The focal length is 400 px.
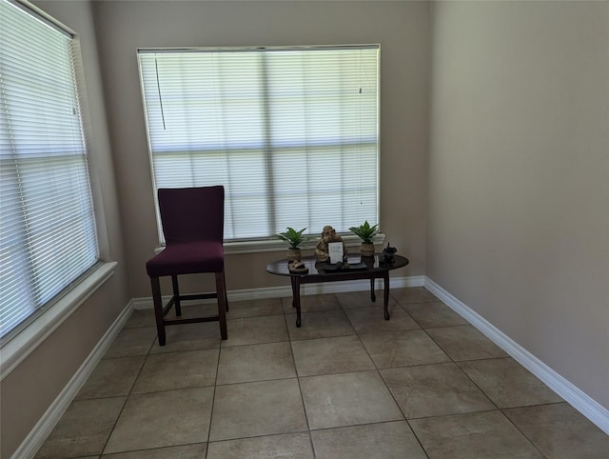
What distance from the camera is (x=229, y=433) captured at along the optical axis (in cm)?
184

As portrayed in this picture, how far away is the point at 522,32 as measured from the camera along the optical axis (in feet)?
6.99

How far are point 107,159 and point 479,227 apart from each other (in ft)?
8.86

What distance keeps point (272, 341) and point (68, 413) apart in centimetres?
121

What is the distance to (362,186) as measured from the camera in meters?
3.40

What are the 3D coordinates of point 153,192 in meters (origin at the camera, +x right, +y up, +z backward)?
(-1.20, 0.29, -3.17)

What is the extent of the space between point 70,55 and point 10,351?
6.13ft

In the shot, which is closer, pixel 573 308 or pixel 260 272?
pixel 573 308

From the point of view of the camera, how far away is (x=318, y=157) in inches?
131

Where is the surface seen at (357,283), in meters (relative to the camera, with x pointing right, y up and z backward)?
(0.47, -0.48, -3.56)

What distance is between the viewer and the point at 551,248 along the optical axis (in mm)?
2012

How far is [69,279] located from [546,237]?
8.76ft

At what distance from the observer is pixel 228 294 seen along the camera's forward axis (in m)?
3.41

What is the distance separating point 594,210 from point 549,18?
97 cm

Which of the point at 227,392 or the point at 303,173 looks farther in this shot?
the point at 303,173

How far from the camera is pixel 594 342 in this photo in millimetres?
1792

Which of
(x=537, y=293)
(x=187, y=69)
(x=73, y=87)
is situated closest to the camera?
(x=537, y=293)

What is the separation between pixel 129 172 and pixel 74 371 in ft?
5.05

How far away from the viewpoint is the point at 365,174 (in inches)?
133

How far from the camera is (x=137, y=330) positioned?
9.66 feet

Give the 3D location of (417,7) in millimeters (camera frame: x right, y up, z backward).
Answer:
(895, 1763, -3156)

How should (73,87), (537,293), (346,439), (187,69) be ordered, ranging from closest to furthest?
1. (346,439)
2. (537,293)
3. (73,87)
4. (187,69)

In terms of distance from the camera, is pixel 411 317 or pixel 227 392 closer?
pixel 227 392
